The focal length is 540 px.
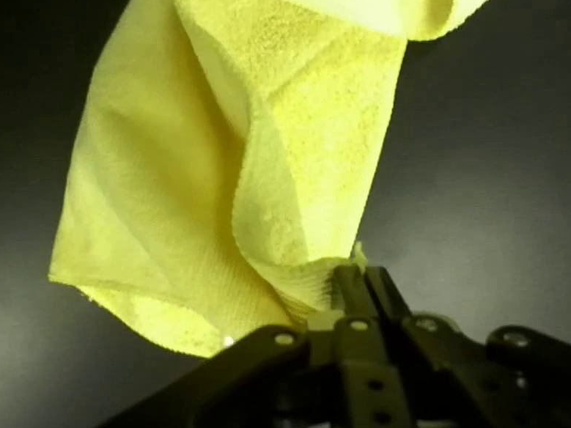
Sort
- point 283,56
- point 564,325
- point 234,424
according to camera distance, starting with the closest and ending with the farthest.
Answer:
point 234,424, point 283,56, point 564,325

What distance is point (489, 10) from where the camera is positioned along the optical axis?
0.848ft

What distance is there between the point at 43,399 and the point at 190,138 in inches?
7.49

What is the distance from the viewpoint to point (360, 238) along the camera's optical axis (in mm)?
284

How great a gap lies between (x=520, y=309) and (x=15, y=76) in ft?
0.94

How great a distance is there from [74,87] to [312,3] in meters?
0.12

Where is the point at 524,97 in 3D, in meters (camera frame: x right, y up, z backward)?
(0.117, 0.057, -0.270)

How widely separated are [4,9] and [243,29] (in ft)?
0.37

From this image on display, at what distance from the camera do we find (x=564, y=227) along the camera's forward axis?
28.8 centimetres

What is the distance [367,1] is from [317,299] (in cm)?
14.0

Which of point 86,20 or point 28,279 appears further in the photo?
point 28,279

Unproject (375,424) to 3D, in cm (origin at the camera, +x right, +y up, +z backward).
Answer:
(1.5, -3.4, -8.7)

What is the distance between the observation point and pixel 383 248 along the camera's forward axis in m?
0.29

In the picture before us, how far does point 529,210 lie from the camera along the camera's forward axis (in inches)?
11.21

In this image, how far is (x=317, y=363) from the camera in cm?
12.1

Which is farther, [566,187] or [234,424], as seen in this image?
[566,187]

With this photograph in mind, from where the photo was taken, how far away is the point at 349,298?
14.5 cm

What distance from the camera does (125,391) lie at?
0.992 ft

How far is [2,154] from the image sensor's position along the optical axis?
0.27 metres

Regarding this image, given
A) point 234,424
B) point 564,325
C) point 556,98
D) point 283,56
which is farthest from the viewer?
point 564,325

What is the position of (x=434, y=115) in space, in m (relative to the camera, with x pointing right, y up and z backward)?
(0.073, 0.049, -0.270)

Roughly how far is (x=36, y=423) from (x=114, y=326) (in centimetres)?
8.0

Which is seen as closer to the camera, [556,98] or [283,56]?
[283,56]
